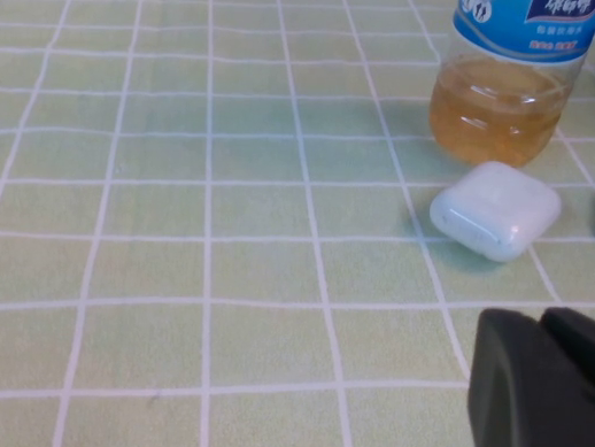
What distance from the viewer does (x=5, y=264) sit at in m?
0.278

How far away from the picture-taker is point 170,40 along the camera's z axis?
0.424 meters

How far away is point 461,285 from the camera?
289 millimetres

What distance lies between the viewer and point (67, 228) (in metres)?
0.296

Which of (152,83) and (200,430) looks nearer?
(200,430)

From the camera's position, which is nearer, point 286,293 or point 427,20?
point 286,293

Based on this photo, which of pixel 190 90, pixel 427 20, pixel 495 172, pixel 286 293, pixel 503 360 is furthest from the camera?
pixel 427 20

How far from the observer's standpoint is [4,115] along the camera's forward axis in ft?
1.159

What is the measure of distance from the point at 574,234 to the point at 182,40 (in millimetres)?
251

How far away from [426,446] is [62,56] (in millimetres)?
299

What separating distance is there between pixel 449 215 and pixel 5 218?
19.2 cm

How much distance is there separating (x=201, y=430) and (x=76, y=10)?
0.316 meters

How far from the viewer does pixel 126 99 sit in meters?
0.373

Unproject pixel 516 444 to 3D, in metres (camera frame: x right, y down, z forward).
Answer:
(0.022, 0.022, 0.072)

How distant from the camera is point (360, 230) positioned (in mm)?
310

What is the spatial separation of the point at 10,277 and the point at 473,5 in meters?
0.226

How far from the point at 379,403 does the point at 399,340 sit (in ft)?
0.098

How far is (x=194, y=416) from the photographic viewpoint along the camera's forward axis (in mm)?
234

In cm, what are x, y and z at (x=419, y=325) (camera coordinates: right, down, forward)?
(4.7, 4.0, 27.2)

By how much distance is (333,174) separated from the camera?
338 millimetres

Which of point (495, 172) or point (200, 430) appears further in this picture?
point (495, 172)

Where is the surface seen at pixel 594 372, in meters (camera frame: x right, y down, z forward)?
(0.037, 0.019, 0.091)

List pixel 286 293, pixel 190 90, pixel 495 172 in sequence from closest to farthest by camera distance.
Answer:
1. pixel 286 293
2. pixel 495 172
3. pixel 190 90
